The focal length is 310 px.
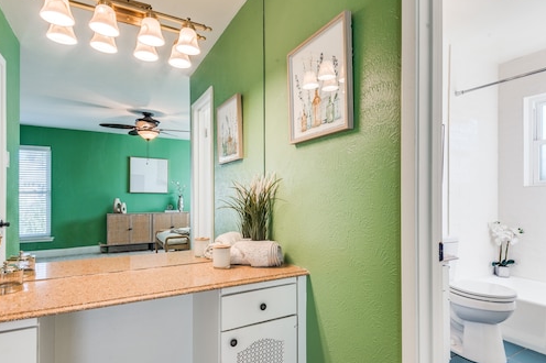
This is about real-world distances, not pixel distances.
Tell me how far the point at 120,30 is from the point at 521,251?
3496 millimetres

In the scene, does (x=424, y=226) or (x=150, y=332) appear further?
(x=150, y=332)

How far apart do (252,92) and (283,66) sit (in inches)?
12.8

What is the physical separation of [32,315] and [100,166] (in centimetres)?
67

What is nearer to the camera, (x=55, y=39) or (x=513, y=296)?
(x=55, y=39)

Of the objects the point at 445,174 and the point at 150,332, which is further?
the point at 445,174

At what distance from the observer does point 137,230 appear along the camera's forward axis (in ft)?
4.98

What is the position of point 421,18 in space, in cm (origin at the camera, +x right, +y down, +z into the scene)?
(47, -51, 99)

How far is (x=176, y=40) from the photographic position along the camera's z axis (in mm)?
1763

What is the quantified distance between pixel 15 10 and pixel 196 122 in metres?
0.87

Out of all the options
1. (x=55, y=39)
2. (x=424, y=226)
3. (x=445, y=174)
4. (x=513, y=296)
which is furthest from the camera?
(x=445, y=174)

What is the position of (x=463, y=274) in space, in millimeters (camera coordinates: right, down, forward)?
(1672, 815, 2577)

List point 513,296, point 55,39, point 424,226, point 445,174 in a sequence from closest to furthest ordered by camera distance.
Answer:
1. point 424,226
2. point 55,39
3. point 513,296
4. point 445,174

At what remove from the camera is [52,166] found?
1350 millimetres

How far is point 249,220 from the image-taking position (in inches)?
68.9

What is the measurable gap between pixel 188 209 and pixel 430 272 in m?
1.19

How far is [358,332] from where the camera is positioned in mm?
1161

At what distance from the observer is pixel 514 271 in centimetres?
271

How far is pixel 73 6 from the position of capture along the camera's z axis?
1.56m

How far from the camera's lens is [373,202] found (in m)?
1.12

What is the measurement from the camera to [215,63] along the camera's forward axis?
6.44 ft

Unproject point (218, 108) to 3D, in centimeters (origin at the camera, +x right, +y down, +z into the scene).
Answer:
(-33, -45, 201)

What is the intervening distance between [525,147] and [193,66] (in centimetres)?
290
